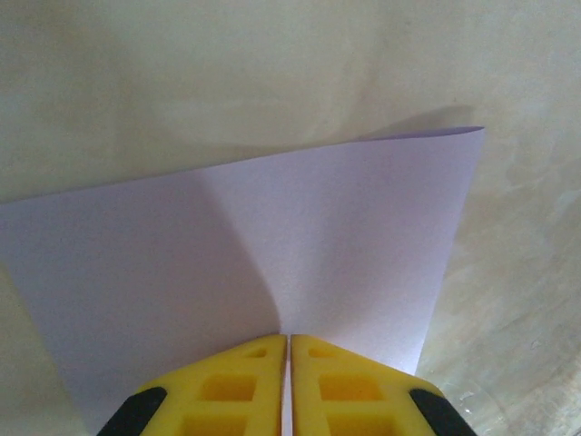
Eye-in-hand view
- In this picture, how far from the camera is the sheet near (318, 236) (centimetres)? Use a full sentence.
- The sheet near (318, 236) sits 8.0 cm from the camera.
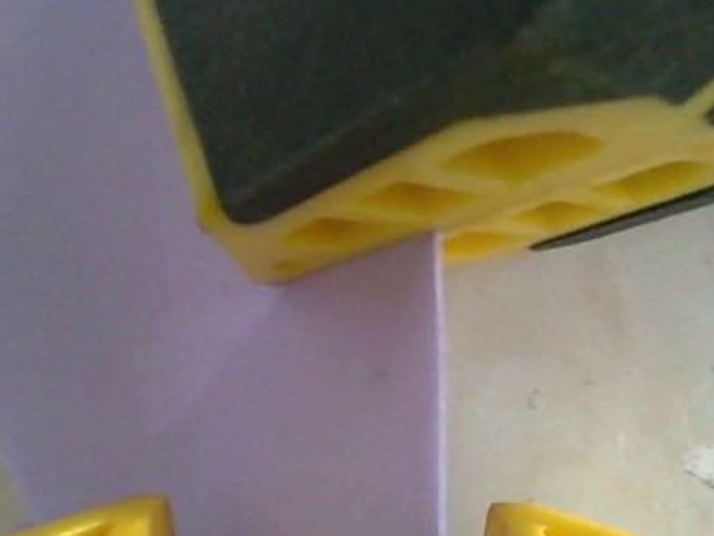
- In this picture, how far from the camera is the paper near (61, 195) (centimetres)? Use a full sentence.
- The paper near (61, 195) sits 12.9 cm from the camera.
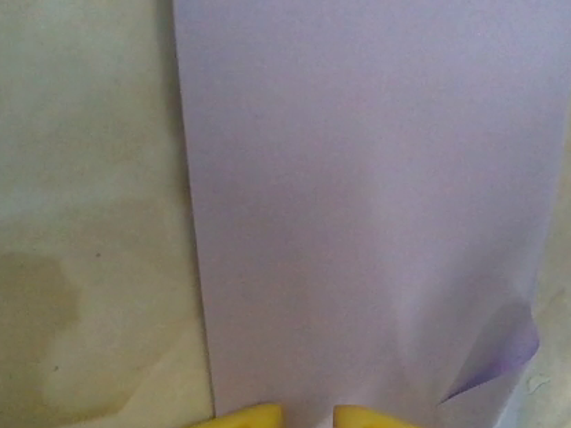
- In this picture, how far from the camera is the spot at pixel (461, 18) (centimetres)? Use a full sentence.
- The spot at pixel (461, 18) sits 9.6 cm from the camera.
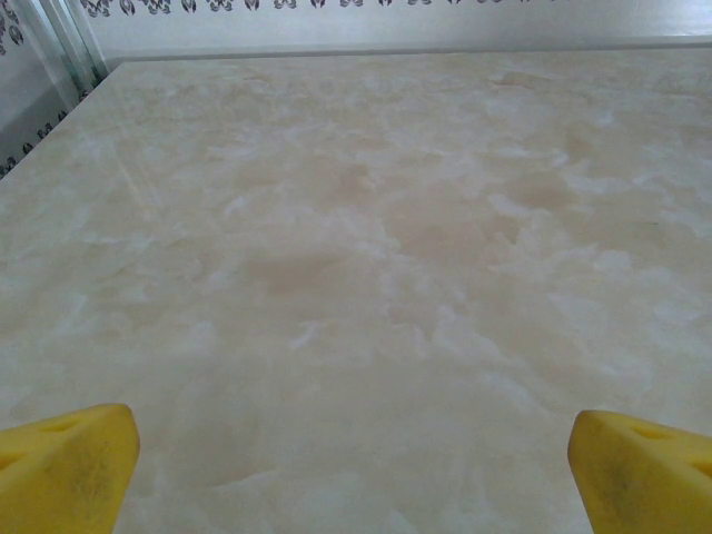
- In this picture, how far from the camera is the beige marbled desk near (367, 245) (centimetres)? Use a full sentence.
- The beige marbled desk near (367, 245) sits 23.3 cm from the camera.
